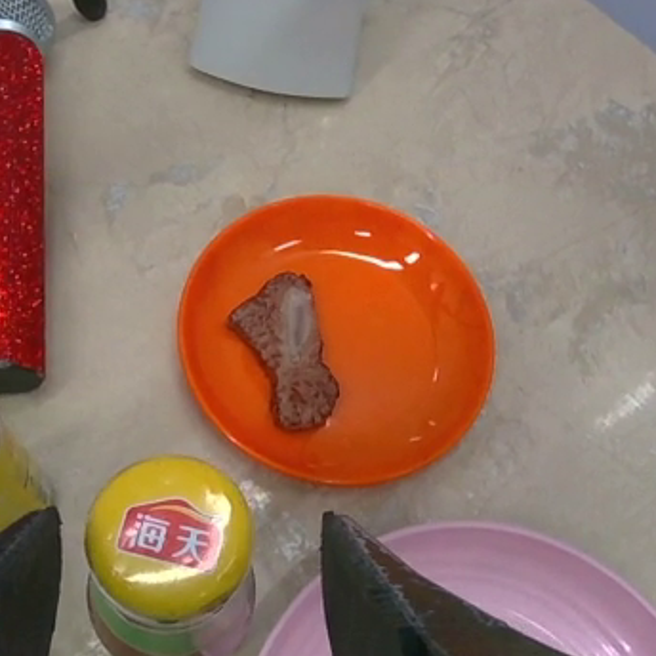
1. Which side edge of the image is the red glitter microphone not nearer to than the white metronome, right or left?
Right.
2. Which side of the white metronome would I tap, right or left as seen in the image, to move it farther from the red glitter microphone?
Left.
